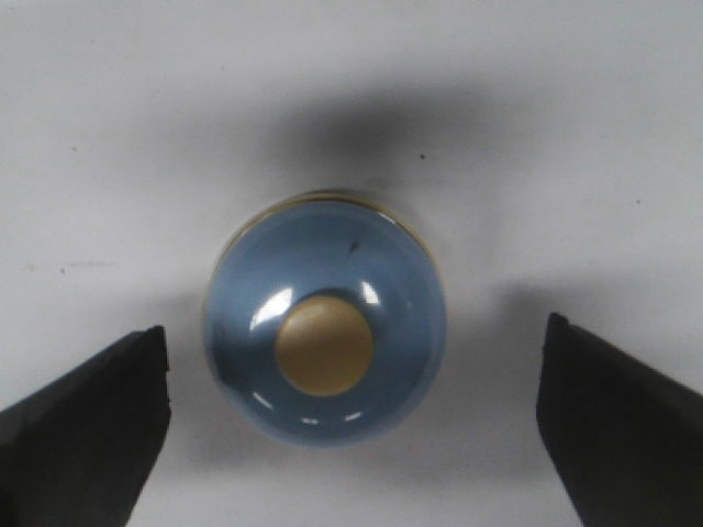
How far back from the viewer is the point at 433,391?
15.5 centimetres

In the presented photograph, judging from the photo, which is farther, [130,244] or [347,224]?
[130,244]

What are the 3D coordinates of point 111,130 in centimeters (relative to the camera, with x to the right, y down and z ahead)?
(-6.6, -3.0, 14.9)

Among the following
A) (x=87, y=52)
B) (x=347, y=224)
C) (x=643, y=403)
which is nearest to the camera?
(x=643, y=403)

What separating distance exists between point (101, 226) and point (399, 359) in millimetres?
91

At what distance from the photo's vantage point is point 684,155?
0.156 m

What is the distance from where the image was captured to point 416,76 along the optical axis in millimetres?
152

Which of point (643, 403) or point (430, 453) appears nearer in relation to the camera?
point (643, 403)

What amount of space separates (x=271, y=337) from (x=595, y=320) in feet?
0.317

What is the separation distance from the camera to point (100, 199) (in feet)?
0.489

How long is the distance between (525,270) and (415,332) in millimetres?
52

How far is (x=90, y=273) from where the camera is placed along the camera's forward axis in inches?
5.89

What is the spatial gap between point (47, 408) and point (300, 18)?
0.118 m

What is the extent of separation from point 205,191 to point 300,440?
0.234 feet

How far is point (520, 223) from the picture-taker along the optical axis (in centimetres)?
15.4

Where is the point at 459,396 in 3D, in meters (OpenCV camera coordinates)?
(0.031, 0.045, 0.156)

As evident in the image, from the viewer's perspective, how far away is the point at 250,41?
15.0cm

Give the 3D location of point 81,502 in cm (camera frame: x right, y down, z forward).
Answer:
(-3.7, 3.6, 7.5)

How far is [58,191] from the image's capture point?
0.487 feet

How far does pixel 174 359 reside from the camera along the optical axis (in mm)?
152

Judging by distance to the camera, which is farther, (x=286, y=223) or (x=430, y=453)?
(x=430, y=453)

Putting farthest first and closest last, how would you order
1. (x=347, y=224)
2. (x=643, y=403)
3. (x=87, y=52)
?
1. (x=87, y=52)
2. (x=347, y=224)
3. (x=643, y=403)

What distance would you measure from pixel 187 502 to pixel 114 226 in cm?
8.0
